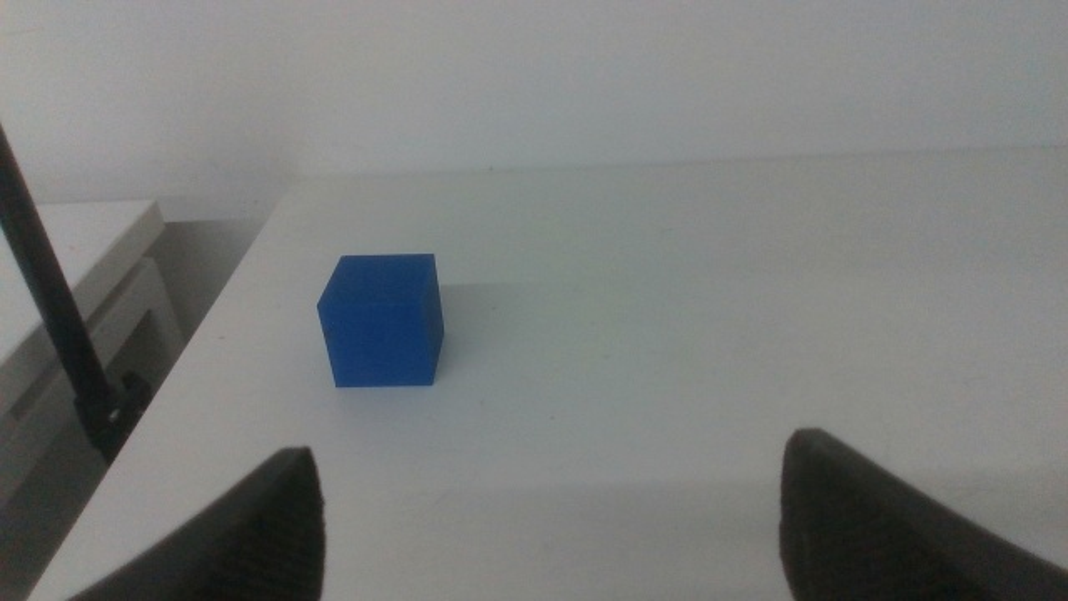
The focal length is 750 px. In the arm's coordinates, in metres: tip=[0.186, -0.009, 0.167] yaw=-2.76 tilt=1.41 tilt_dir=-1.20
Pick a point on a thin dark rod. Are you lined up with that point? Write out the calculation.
Thin dark rod: at (24, 231)
Going straight down, the gripper lands: below the picture
Gap right in the picture ≈ -0.268 m
Gap up in the picture ≈ 0.275 m
Picture right, in the arm's axes = (cos(yaw), sin(yaw)) = (cos(-2.76), sin(-2.76)) = (-0.928, -0.372)
Picture up, in the arm's axes = (-sin(yaw), cos(yaw)) = (0.372, -0.928)
Move = gap right × picture right + gap up × picture up = -0.268 × (-0.928, -0.372) + 0.275 × (0.372, -0.928) = (0.351, -0.156) m
Target = tip + move = (0.186, -0.009) + (0.351, -0.156) = (0.537, -0.165) m
Length of the move = √(0.351² + (-0.156)²) = 0.384 m
Lined up (within 0.02 m)? 0.384 ≥ 0.02, so no
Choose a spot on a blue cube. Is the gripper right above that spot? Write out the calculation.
Blue cube: at (379, 301)
Going straight down, the gripper lands: below the picture
Gap right in the picture ≈ -0.078 m
Gap up in the picture ≈ 0.228 m
Picture right, in the arm's axes = (cos(yaw), sin(yaw)) = (cos(-2.76), sin(-2.76)) = (-0.928, -0.372)
Picture up, in the arm's axes = (-sin(yaw), cos(yaw)) = (0.372, -0.928)
Move = gap right × picture right + gap up × picture up = -0.078 × (-0.928, -0.372) + 0.228 × (0.372, -0.928) = (0.157, -0.183) m
Target = tip + move = (0.186, -0.009) + (0.157, -0.183) = (0.343, -0.192) m
Length of the move = √(0.157² + (-0.183)²) = 0.241 m
Lined up (within 0.02 m)? 0.241 ≥ 0.02, so no
